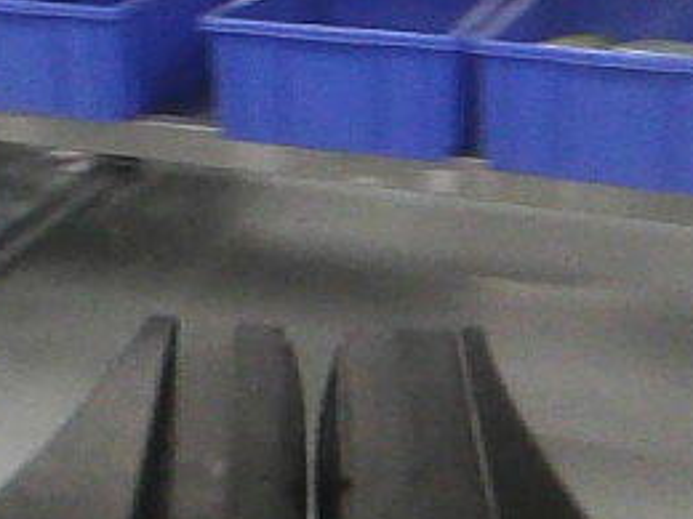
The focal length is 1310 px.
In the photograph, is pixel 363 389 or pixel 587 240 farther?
pixel 587 240

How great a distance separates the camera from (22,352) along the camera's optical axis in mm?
2061

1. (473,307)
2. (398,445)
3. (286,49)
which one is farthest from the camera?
(473,307)

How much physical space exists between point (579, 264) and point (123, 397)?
2277 mm

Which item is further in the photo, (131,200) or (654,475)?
(131,200)

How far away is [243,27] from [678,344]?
84.7 centimetres

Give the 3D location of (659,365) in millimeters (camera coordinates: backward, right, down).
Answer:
(-2024, 463, 154)

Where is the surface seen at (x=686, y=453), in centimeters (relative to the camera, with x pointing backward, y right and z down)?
(-181.7, 44.6, 25.2)

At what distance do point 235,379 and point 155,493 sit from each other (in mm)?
20

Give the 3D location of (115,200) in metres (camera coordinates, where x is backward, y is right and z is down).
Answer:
(-2.604, -0.456, -0.115)

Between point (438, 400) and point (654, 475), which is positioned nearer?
point (438, 400)

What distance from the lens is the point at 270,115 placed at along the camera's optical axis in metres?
1.759

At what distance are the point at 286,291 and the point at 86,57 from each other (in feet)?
1.971

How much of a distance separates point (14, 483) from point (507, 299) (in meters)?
2.152

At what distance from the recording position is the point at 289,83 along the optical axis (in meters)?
1.733

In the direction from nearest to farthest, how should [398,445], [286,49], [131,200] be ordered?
[398,445]
[286,49]
[131,200]

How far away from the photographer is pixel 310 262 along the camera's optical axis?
2343 mm

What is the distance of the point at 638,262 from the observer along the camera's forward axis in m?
2.347

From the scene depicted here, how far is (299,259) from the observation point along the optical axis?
7.724 ft

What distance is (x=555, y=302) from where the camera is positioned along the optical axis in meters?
2.209

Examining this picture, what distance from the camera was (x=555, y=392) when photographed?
195.3cm

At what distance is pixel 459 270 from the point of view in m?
2.317

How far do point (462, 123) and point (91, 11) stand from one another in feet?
1.740
